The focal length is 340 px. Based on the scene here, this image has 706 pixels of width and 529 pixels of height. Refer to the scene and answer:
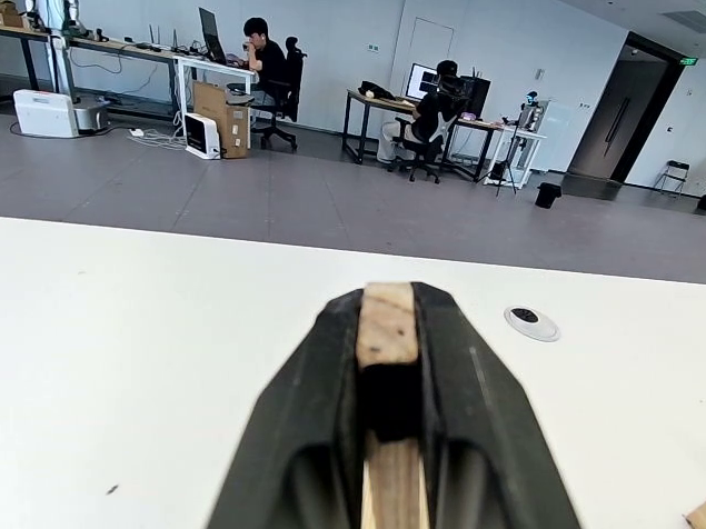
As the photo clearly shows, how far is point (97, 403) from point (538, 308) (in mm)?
463

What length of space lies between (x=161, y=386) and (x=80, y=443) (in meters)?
0.053

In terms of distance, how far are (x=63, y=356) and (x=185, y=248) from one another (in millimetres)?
178

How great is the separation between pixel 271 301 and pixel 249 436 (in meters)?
0.304

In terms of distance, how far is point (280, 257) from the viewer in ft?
1.417

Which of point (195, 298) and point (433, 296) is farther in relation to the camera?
point (195, 298)

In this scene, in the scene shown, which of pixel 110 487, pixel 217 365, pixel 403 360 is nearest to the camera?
pixel 403 360

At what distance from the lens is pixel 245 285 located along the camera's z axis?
0.368 m

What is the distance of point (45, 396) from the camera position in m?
0.226

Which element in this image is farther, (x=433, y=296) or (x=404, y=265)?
(x=404, y=265)

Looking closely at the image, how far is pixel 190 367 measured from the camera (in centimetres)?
26.5

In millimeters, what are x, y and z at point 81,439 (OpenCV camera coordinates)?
(-163, 106, 206)

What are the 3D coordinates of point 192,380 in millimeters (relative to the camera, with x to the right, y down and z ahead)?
(-119, 87, 255)

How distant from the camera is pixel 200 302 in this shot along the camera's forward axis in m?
0.331

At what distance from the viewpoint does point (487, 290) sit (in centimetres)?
44.9

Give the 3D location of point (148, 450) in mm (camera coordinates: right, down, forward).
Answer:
(-124, 113, 206)

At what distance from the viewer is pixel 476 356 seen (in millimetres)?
61

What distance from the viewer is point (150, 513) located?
0.178m

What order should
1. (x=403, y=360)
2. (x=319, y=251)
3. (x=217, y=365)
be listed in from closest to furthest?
1. (x=403, y=360)
2. (x=217, y=365)
3. (x=319, y=251)

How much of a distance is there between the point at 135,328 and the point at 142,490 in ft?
0.466

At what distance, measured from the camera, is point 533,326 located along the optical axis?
0.394 meters

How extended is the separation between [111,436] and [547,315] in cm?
45.5

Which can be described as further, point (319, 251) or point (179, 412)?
point (319, 251)
